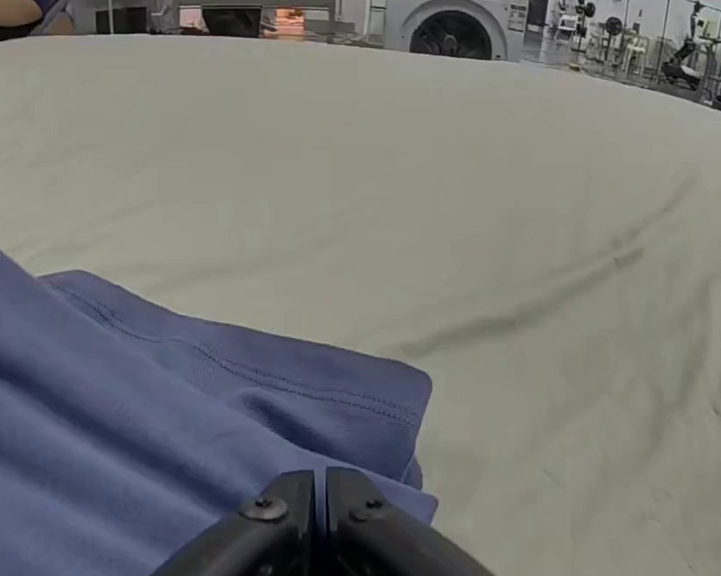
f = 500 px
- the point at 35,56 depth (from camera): 76.6 centimetres
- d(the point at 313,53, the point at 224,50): 16.3 centimetres
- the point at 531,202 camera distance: 31.6 centimetres
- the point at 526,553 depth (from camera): 12.3 centimetres
